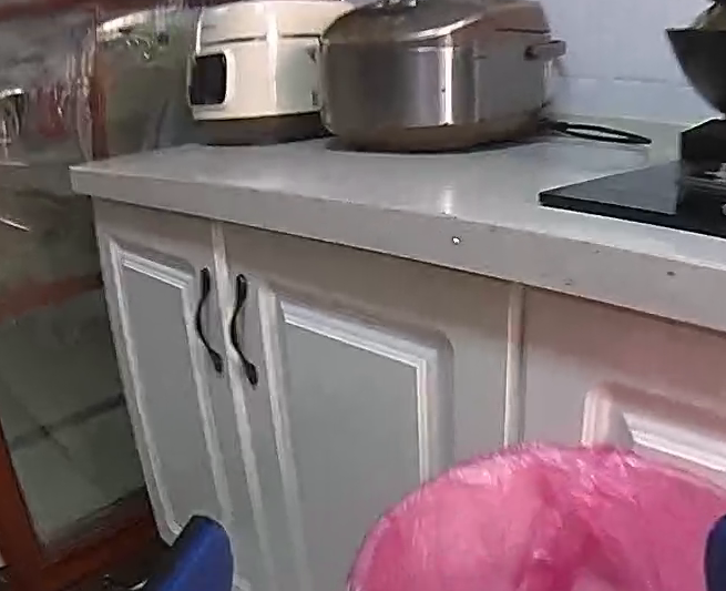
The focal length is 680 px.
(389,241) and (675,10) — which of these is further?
(675,10)

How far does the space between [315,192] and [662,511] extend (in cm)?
39.3

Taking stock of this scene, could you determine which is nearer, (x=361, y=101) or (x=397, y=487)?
(x=397, y=487)

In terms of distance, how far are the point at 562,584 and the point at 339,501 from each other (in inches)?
13.54

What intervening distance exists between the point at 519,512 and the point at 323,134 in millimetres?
752

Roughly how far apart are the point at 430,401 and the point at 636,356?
0.210 metres

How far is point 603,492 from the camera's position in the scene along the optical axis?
0.395 meters

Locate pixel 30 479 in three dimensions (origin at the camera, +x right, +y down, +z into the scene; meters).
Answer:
(-0.652, 0.335, 1.175)

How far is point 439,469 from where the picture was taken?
0.606 metres

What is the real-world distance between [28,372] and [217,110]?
590 mm

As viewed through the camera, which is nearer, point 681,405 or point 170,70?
point 681,405

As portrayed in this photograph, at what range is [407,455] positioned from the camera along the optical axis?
0.629 m

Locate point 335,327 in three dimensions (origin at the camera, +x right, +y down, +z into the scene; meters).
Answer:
(-0.027, 0.030, 0.655)

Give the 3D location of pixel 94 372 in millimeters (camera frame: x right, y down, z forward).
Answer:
(-531, 140, 1269)

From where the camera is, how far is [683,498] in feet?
1.216

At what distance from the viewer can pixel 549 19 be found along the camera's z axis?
3.307ft

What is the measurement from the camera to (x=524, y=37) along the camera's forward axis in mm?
842

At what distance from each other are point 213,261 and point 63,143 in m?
0.569

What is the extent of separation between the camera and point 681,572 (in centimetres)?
37.0

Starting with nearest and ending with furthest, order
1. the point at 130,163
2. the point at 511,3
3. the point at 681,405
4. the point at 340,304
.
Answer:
the point at 681,405 < the point at 340,304 < the point at 511,3 < the point at 130,163

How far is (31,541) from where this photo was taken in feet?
3.755

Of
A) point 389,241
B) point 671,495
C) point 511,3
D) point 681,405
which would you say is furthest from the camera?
point 511,3

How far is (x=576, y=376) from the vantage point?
47.0cm
